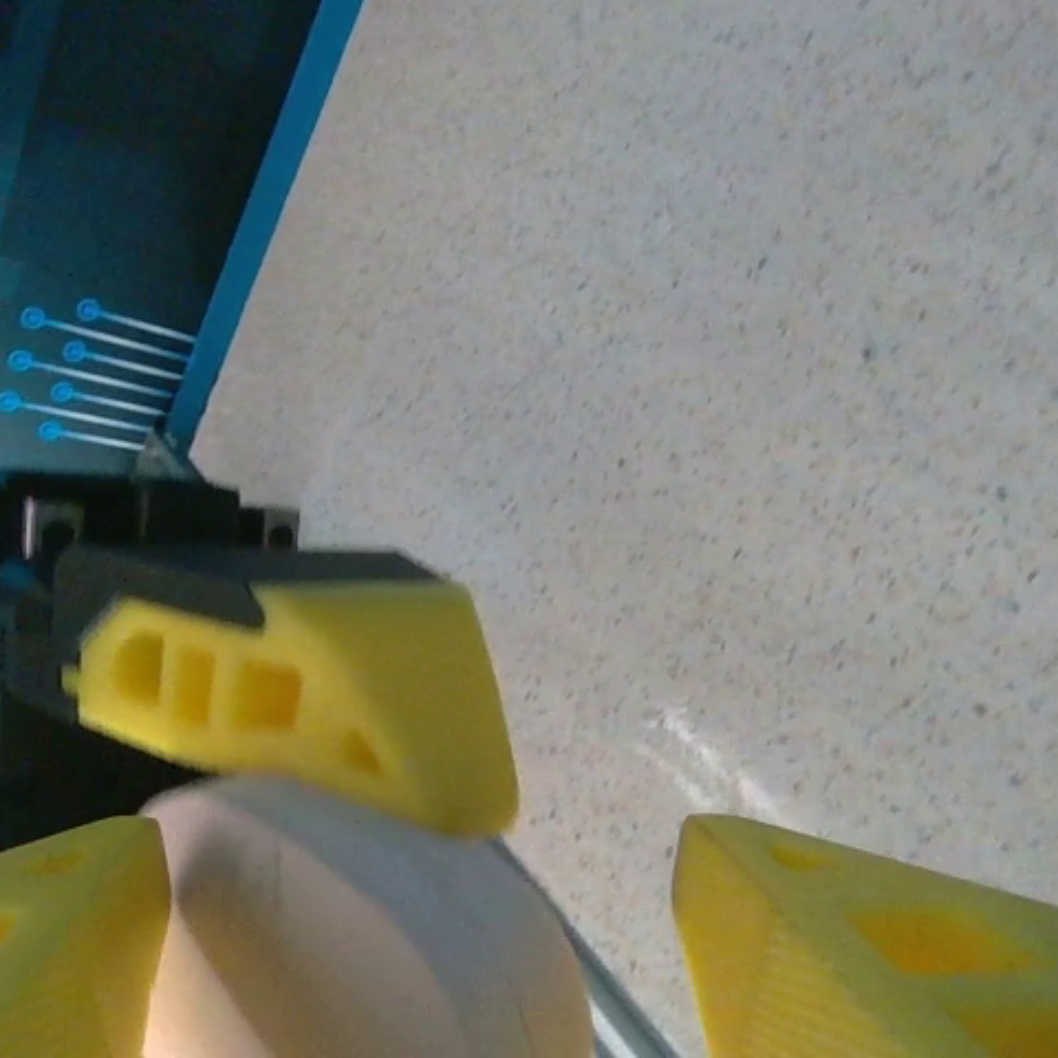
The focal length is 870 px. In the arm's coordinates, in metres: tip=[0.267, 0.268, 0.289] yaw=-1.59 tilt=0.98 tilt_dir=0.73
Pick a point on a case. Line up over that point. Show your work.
Case: pixel (360, 926)
Spot straight below the gripper: (419, 858)
Offset right in the picture ≈ 0.003 m
Offset up in the picture ≈ -0.005 m
Picture right, in the arm's axes = (cos(yaw), sin(yaw)) = (cos(-1.59), sin(-1.59)) = (-0.019, -1.000)
Picture up, in the arm's axes = (-sin(yaw), cos(yaw)) = (1.000, -0.019)
Move = offset right · picture right + offset up · picture up = 0.003 · (-0.019, -1.000) + (-0.005) · (1.000, -0.019) = (-0.005, -0.003) m
Target = tip + move = (0.267, 0.268) + (-0.005, -0.003) = (0.262, 0.265) m
Length of the move = √((-0.005)² + (-0.003)²) = 0.006 m
Lined up to begin with (within 0.02 m)? 0.006 < 0.02, so yes
